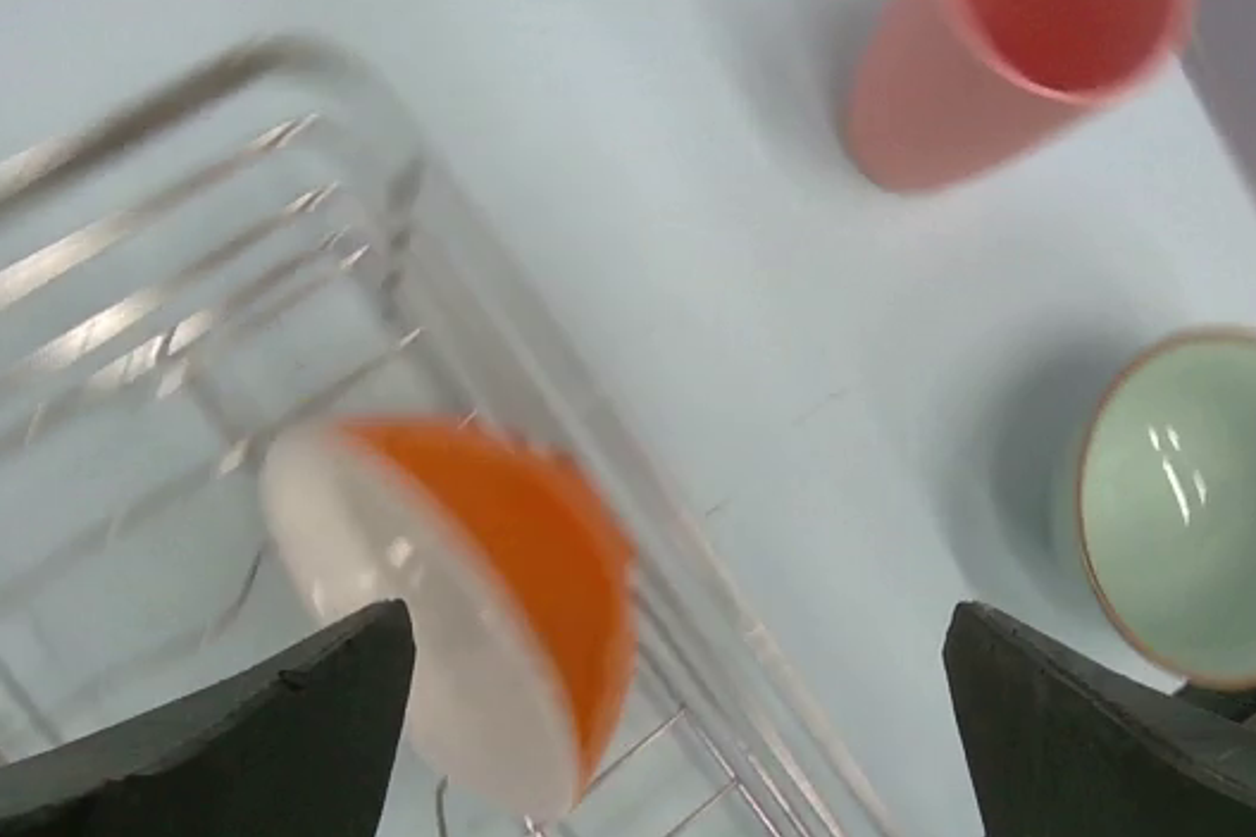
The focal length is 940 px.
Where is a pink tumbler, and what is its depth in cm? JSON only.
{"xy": [949, 53], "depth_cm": 25.4}
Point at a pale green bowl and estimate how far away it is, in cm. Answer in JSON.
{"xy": [1226, 492], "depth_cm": 34.7}
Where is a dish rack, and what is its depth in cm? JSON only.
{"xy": [239, 261], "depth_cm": 31.2}
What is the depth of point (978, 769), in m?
0.138
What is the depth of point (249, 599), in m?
0.307
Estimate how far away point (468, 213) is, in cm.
32.8
